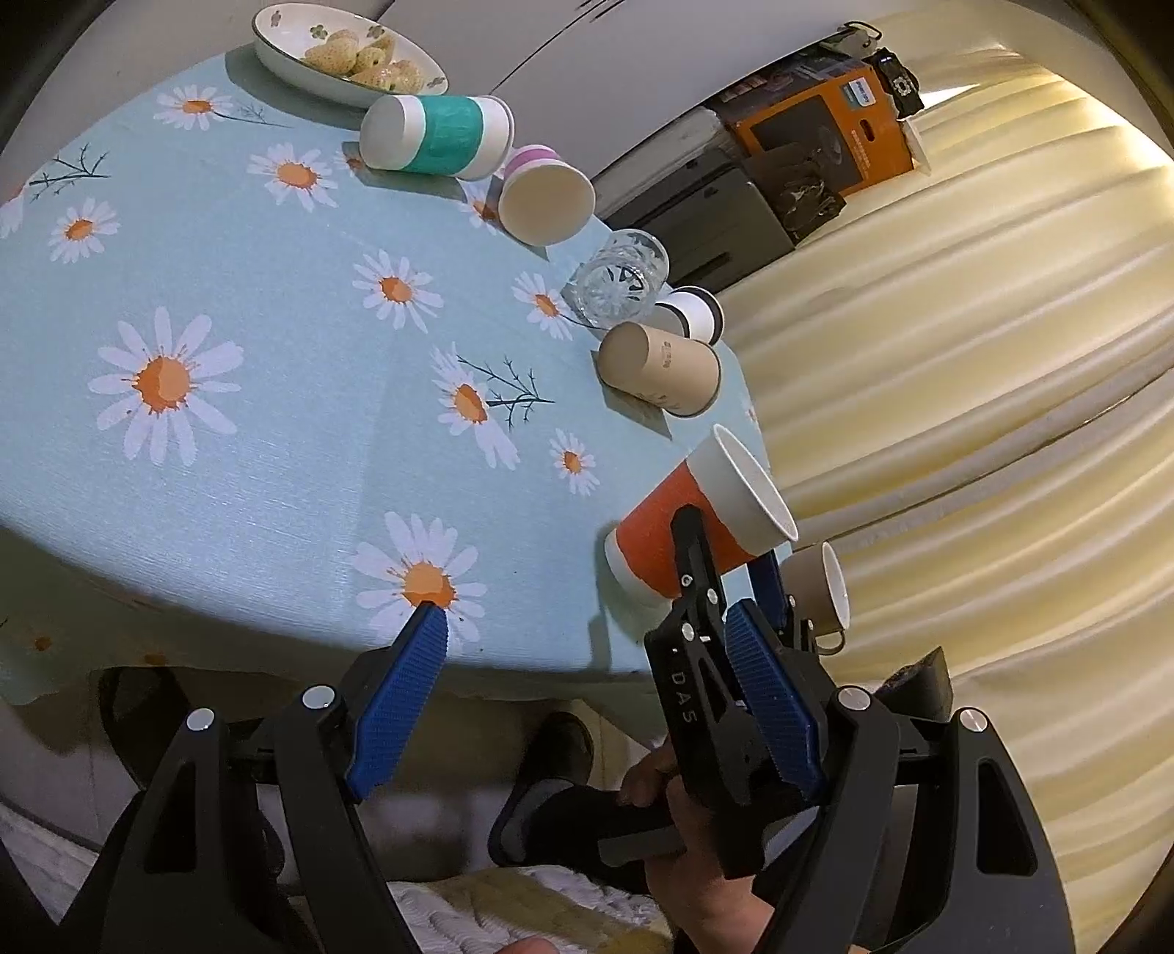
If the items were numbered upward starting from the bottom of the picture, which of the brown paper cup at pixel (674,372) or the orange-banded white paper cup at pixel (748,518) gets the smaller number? the orange-banded white paper cup
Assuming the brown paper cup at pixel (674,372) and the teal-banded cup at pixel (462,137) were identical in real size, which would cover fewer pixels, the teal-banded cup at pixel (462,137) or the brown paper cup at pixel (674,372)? the brown paper cup
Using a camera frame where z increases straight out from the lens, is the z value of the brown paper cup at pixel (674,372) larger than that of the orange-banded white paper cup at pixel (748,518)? yes
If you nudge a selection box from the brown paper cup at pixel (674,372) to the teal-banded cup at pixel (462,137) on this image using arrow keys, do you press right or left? left
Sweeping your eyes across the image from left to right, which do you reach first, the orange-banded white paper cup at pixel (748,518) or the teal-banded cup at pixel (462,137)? the teal-banded cup
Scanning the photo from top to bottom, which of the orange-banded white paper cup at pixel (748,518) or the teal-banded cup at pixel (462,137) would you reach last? the orange-banded white paper cup
